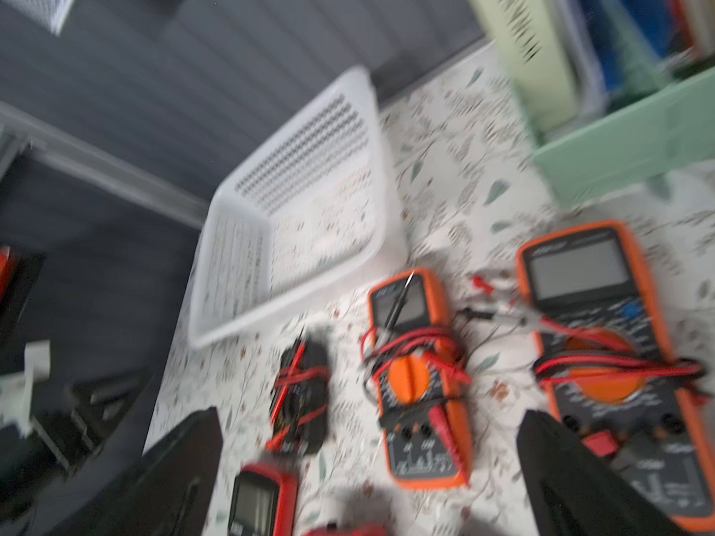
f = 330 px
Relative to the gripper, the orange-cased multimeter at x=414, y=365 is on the right.
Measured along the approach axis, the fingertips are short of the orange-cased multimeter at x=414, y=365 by 0.167m.
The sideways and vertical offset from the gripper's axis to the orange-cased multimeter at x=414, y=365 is 0.037m right and 0.148m down.
